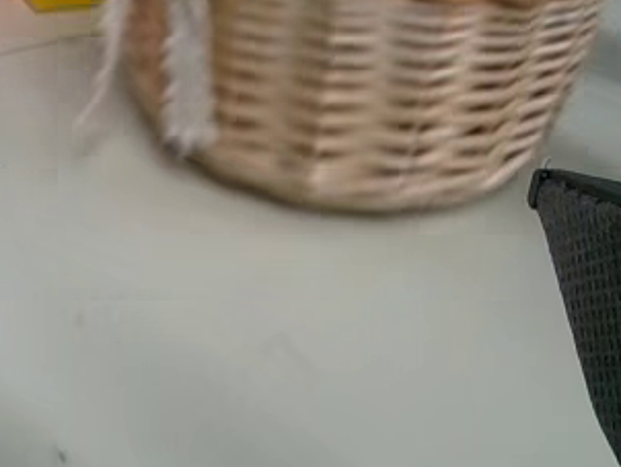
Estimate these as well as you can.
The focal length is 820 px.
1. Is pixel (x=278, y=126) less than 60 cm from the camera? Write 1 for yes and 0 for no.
1
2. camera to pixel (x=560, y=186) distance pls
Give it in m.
0.103 m
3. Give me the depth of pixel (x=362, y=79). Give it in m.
0.262 m
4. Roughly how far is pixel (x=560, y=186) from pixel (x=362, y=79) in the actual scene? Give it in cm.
16.6 cm
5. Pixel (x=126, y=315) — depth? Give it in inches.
10.1 in
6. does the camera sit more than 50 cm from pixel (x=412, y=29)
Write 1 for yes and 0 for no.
0
